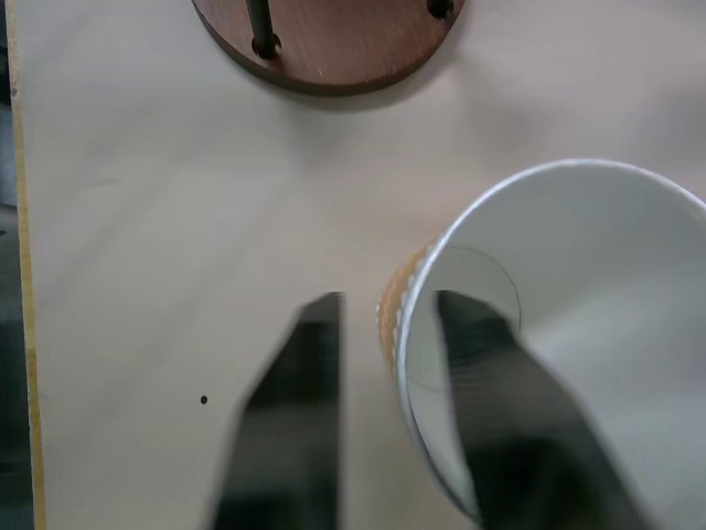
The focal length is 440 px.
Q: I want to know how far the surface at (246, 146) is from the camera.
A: Looks like 16 centimetres.
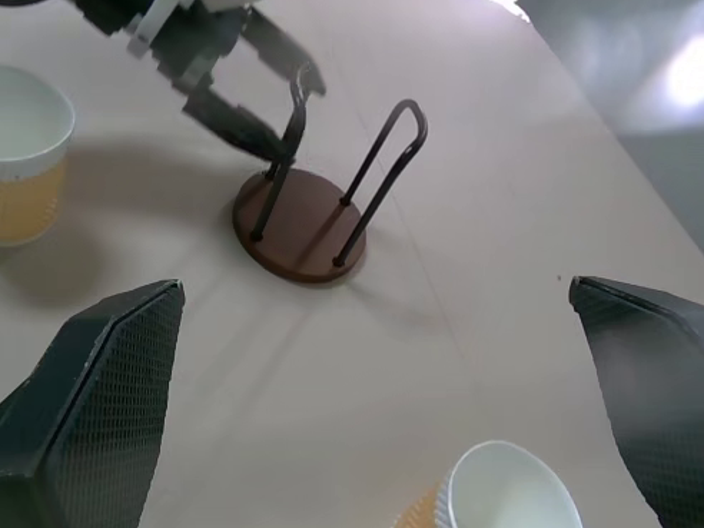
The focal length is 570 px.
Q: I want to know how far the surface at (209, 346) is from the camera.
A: Looks like 35 centimetres.
